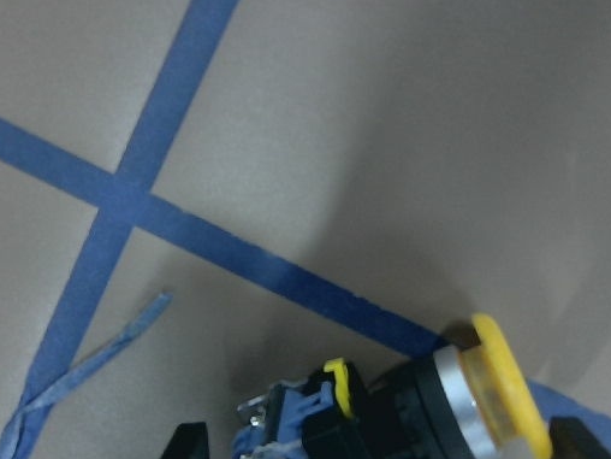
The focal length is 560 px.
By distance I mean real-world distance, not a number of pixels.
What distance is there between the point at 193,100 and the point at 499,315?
0.334ft

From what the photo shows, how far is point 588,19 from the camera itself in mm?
136

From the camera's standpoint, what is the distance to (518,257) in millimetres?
152

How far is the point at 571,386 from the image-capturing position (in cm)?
16.2

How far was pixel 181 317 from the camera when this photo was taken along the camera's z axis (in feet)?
0.516

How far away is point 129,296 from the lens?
15.6 cm

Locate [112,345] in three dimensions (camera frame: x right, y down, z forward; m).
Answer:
(-0.054, 0.032, 0.159)

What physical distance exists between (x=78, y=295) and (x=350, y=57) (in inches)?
3.81

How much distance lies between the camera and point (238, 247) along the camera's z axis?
0.151m

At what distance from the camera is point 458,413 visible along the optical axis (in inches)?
5.15

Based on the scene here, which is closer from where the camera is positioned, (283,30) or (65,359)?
(283,30)

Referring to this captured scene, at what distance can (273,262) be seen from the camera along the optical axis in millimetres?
152

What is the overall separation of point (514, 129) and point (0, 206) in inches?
5.33

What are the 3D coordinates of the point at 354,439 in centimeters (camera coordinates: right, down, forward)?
(1.2, 5.0, 13.2)

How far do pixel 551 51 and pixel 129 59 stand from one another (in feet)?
0.345

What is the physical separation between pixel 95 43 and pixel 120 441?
11.2 cm

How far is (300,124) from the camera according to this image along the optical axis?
143 mm

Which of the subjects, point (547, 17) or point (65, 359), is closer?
point (547, 17)

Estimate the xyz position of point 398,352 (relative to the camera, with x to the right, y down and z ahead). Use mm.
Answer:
(27, 35, 159)

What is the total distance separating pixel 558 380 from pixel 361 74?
0.345 feet
